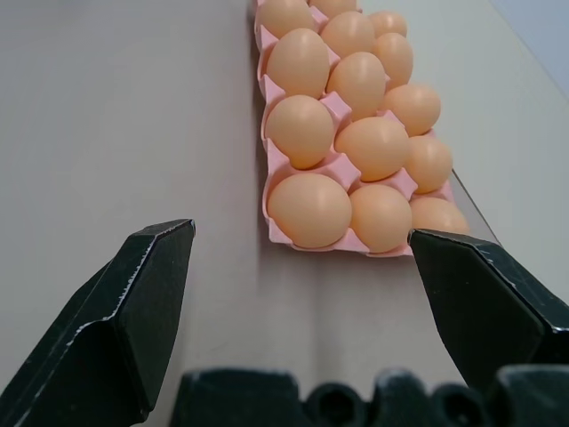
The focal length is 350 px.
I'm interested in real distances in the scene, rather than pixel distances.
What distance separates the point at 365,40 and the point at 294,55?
0.075 m

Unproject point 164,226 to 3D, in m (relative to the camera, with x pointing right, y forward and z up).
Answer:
(-0.030, 0.093, -0.004)

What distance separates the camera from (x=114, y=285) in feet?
0.203

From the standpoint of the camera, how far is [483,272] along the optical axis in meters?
0.070

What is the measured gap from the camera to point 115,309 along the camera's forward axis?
5.8 centimetres

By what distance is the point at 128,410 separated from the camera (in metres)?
0.065

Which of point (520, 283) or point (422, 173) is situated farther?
point (422, 173)

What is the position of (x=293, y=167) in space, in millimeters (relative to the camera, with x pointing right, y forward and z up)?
(8, 200, 25)

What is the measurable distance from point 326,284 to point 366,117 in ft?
0.350

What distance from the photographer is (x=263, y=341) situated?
160 millimetres

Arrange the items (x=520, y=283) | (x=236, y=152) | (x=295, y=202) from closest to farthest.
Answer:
(x=520, y=283) < (x=295, y=202) < (x=236, y=152)

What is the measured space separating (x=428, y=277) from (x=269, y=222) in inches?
3.60

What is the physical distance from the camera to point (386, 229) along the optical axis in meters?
0.185

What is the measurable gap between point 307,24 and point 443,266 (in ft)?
0.708

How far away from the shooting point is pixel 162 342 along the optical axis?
0.245 feet

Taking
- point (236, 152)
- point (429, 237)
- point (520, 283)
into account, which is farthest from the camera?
point (236, 152)

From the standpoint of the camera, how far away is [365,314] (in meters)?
0.192

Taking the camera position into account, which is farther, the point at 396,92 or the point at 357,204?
the point at 396,92

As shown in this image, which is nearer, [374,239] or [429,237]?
[429,237]

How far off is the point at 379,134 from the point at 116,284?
0.182 meters

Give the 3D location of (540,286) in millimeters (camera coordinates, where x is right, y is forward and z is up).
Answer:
(48, 64, -14)

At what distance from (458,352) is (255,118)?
19.7 centimetres

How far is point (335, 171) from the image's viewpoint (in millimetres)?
198
